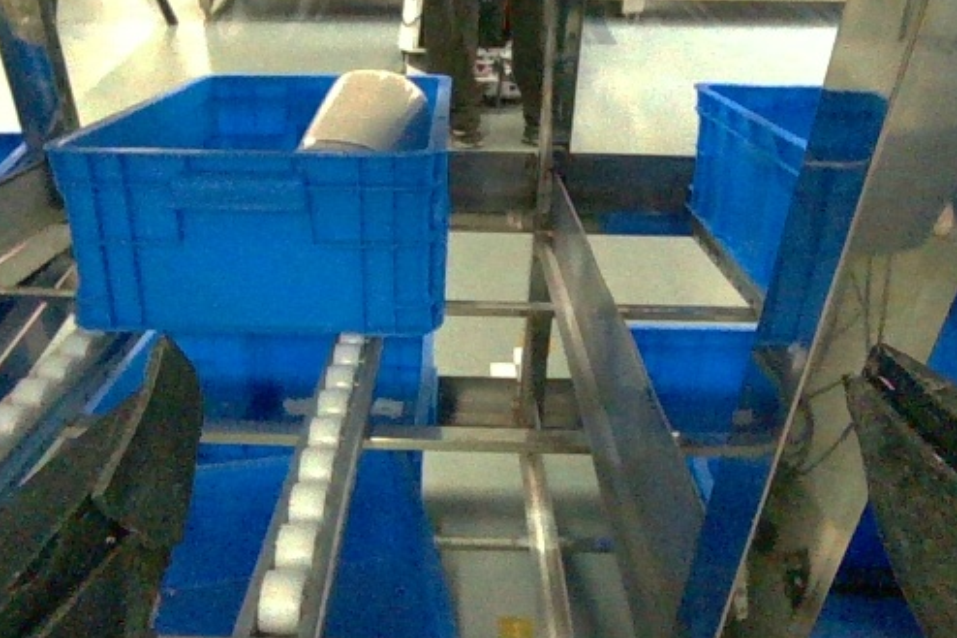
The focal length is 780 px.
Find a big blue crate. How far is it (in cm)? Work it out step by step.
Position in the image: (214, 229)
Edge pixels: (66, 205), (448, 205)
Apparent size = 448 - 66 = 382 px
Physical size ~ 30.9 cm
Distance from the camera = focal length * physical size / apparent size = 780 * 30.9 / 382 = 63.1 cm
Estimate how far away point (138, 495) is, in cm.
8.1
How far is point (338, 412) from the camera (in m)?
0.576
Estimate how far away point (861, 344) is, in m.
0.237
